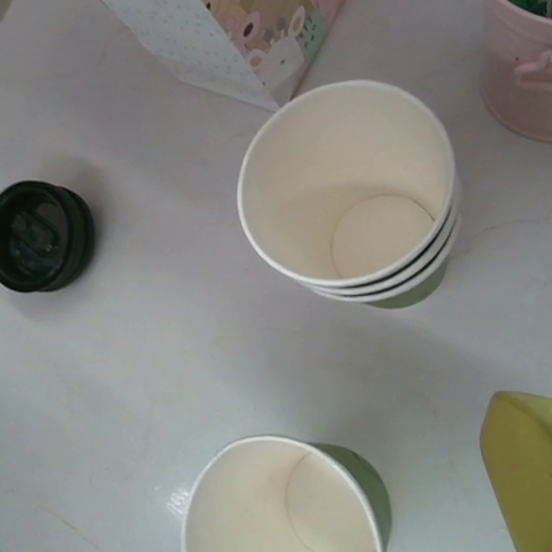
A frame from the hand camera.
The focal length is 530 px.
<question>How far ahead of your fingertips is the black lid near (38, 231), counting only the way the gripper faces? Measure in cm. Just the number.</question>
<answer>31.8</answer>
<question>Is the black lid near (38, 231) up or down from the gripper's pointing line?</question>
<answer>down</answer>
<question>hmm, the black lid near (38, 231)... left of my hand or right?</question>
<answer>left</answer>
